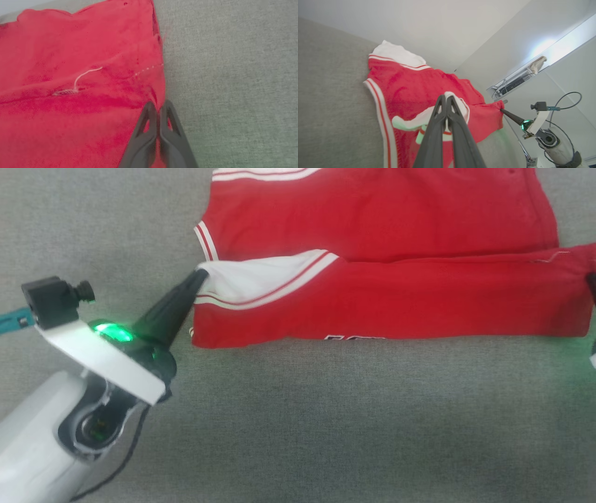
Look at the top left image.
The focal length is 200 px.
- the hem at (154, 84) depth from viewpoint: 0.160 meters.
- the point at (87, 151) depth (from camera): 0.151 meters.
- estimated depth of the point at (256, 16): 0.187 meters.
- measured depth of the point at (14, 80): 0.206 meters.
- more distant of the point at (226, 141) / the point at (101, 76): The point at (101, 76).
